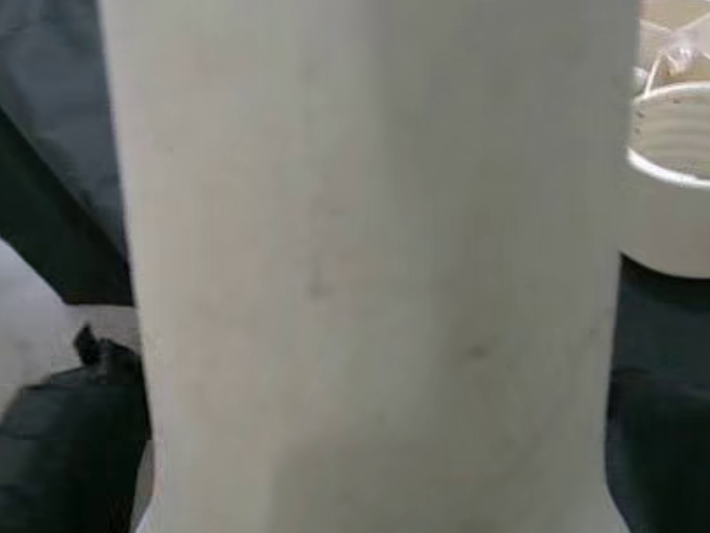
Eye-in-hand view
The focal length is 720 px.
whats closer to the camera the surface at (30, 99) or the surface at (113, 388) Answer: The surface at (113, 388)
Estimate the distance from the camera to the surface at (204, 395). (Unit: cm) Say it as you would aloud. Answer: Six centimetres
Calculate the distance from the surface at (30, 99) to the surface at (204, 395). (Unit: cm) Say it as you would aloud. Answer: Thirty-seven centimetres
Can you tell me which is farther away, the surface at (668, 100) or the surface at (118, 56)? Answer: The surface at (668, 100)
